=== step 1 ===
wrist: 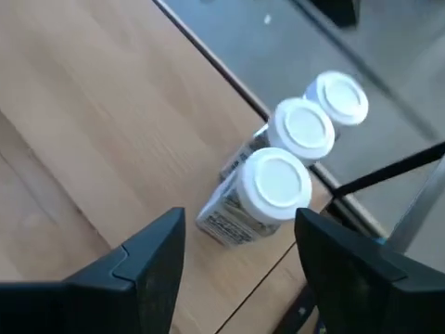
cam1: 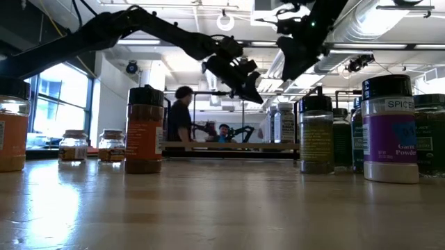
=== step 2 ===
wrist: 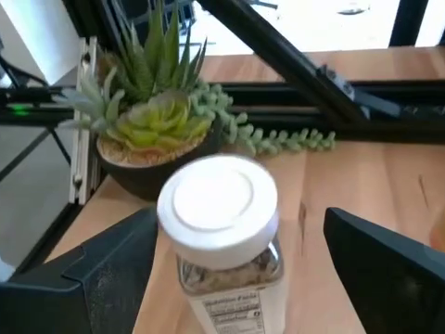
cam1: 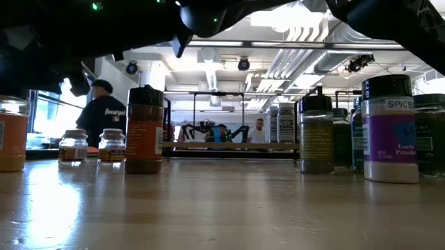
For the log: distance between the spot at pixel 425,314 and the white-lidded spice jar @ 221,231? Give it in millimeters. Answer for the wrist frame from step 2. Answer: 58 millimeters
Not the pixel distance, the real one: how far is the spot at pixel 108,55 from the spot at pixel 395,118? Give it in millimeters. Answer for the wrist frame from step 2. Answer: 234 millimeters
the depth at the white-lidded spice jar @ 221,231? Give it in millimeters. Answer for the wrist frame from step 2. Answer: 101 millimeters
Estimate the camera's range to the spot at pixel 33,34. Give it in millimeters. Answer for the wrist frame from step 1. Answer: 282 millimeters
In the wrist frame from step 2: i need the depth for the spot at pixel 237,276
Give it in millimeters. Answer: 107 millimeters
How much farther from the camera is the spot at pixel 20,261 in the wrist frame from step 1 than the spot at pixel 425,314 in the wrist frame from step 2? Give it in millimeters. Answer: 186 millimeters
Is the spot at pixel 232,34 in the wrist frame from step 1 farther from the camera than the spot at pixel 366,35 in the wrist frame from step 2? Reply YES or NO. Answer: NO
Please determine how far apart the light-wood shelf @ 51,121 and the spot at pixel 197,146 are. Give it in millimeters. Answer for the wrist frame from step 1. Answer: 130 millimeters
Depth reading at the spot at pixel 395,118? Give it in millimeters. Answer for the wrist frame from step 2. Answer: 252 millimeters
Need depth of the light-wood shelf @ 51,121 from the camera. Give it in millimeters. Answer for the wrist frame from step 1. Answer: 257 millimeters
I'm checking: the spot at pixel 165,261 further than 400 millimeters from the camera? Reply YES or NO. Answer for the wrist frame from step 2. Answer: NO
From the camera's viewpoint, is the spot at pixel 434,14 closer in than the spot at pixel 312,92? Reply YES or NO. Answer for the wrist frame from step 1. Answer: NO
